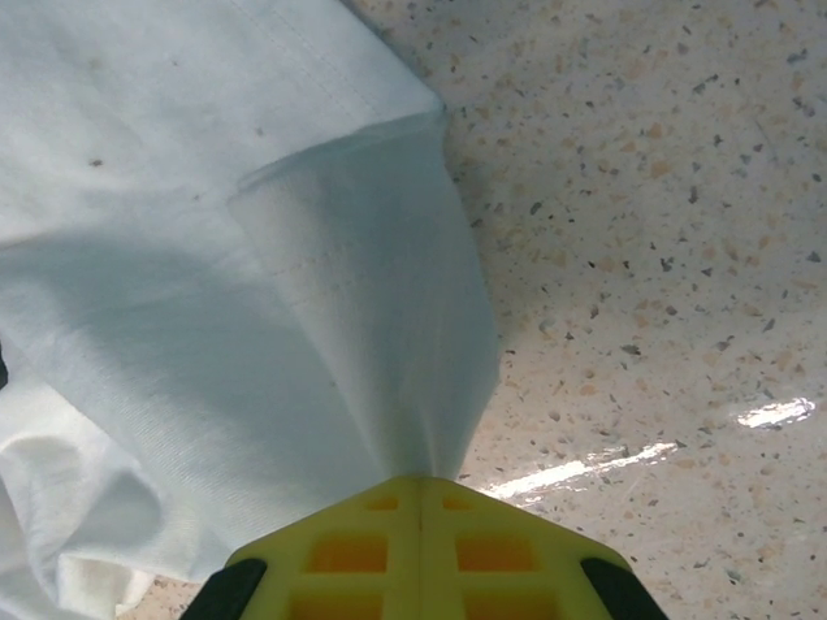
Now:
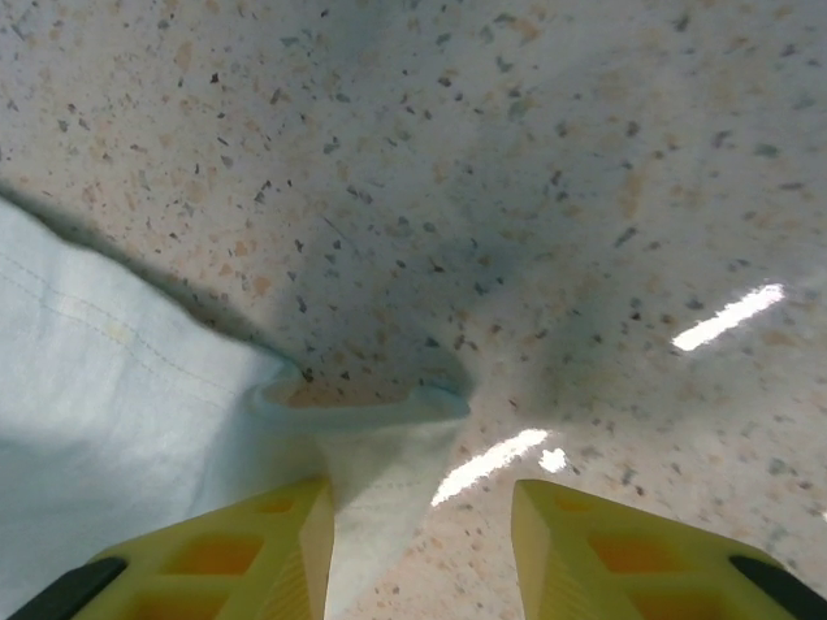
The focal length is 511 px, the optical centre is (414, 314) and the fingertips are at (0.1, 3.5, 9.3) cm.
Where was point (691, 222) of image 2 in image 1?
out of view
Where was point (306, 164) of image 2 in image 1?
[763, 67]
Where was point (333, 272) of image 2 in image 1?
[741, 172]
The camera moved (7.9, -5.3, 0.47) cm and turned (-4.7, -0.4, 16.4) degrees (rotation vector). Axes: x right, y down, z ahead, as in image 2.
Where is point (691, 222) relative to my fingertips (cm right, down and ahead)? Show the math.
Match in image 1: out of view, so can't triangulate
Estimated depth: about 8.8 cm
Right of the camera = (x - centre x) * depth / focal length = (691 - 414) * 8.8 / 511 = 4.8 cm
Down from the camera = (y - centre y) * depth / focal length = (222 - 314) * 8.8 / 511 = -1.6 cm
From the fingertips = (right, down, depth) - fingertips = (4.8, -1.6, 8.8) - (0.1, 3.5, 9.3) = (4.7, -5.1, -0.5) cm
Between the fingers? no
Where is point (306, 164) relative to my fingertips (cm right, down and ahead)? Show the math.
Match in image 1: (763, 67)
Lens distortion: small
With the camera's turn undone = (763, 67) rotated by (4.7, 0.4, -16.4) degrees = (692, -84)
Disparity in x = 692 - 306 = 386 px
Pixels from centre = 692 - 414 = 278 px
Depth = (focal length * move right - pixels from centre * move ahead) / disparity = (511 * 7.9 - 278 * 0.47) / 386 = (4036.9 - 130.66) / 386 = 3906.24 / 386 = 10.1 cm
Right of the camera = (x - centre x) * depth / focal length = (306 - 414) * 10.1 / 511 = -2.1 cm
Down from the camera = (y - centre y) * depth / focal length = (164 - 314) * 10.1 / 511 = -3.0 cm
From the fingertips = (right, down, depth) - fingertips = (-2.1, -3.0, 10.1) - (0.1, 3.5, 9.3) = (-2.2, -6.5, 0.8) cm
Between the fingers? no
